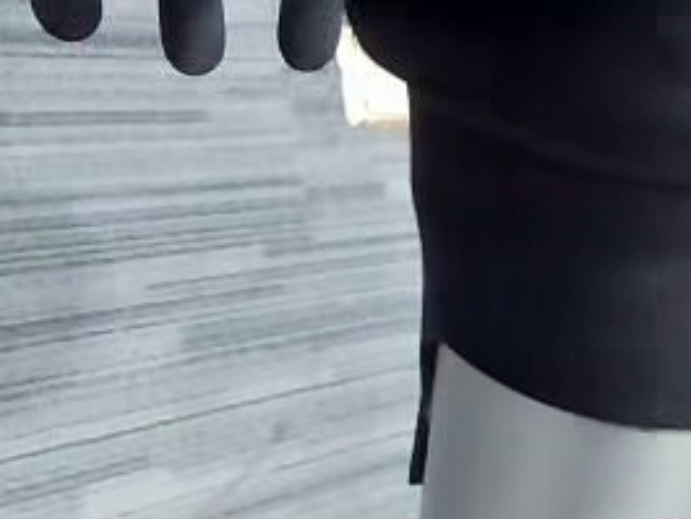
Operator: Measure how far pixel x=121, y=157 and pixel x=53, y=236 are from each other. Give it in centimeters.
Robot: roughly 8.3 cm
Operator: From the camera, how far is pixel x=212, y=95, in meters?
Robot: roughly 0.686 m
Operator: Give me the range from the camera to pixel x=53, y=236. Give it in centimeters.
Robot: roughly 61.5 cm
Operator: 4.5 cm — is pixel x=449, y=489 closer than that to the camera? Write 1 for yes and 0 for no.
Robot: 0
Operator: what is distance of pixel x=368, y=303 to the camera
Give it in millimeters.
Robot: roughly 763 mm
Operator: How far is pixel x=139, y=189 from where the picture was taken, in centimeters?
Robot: roughly 65.1 cm
